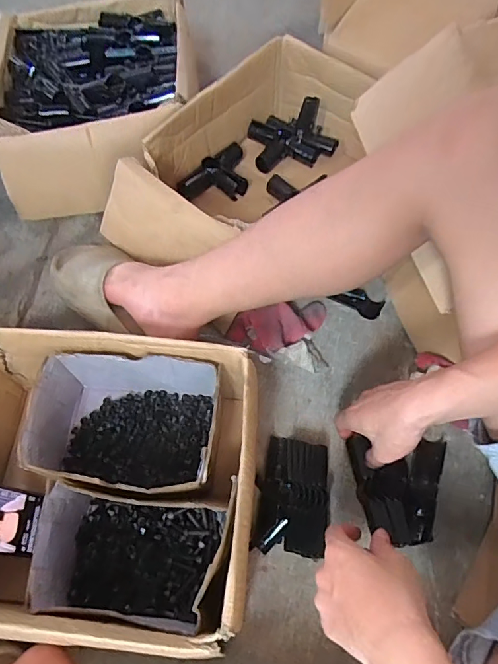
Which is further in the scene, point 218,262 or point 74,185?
point 74,185

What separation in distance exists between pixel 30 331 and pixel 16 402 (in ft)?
0.42

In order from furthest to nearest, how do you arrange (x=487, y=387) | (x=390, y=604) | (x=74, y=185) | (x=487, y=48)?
1. (x=74, y=185)
2. (x=487, y=48)
3. (x=487, y=387)
4. (x=390, y=604)

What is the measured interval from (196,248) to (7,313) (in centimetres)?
31.9

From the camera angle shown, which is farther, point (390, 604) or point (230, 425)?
point (230, 425)

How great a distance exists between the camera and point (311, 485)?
0.52 meters

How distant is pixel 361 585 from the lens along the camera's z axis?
33.7cm

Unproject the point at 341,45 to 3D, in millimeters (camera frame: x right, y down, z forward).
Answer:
(150, -466, 808)

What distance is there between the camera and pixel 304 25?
1.11m

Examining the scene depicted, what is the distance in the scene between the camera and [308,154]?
81.3 cm

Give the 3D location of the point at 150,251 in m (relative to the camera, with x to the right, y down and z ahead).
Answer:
(-0.143, -0.113, 0.660)

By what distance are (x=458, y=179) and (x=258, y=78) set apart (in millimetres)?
542

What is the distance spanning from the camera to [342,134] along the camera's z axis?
828mm

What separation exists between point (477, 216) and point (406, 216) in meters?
0.06

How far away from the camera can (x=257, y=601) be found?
1.593 feet

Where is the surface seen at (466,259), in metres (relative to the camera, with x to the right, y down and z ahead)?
(0.198, -0.064, 0.430)

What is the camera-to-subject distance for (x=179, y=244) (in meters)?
0.63

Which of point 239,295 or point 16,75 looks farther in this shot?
point 16,75

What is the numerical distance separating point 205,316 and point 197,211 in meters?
0.14

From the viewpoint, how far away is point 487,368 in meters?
0.39

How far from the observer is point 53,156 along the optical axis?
2.343 ft

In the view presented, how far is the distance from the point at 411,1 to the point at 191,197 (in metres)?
0.47

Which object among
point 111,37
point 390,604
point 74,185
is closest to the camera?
point 390,604
